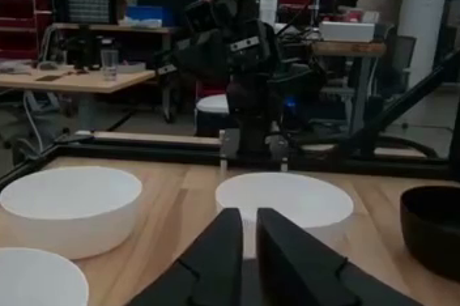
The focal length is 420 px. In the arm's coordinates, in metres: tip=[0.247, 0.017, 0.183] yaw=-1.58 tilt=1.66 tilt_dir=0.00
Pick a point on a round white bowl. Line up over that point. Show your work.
Round white bowl: pixel (9, 277)
Spot straight below the gripper: below the picture
Offset right in the picture ≈ -0.174 m
Offset up in the picture ≈ 0.208 m
Picture right, in the arm's axes = (cos(yaw), sin(yaw)) = (cos(-1.58), sin(-1.58)) = (-0.009, -1.000)
Picture up, in the arm's axes = (-sin(yaw), cos(yaw)) = (1.000, -0.009)
Move = offset right · picture right + offset up · picture up = -0.174 · (-0.009, -1.000) + 0.208 · (1.000, -0.009) = (0.210, 0.172) m
New position = tip + move = (0.247, 0.017) + (0.210, 0.172) = (0.457, 0.189) m
Distance to move = √(0.210² + 0.172²) = 0.271 m
Lined up before the move (within 0.02 m)? 0.271 ≥ 0.02, so no
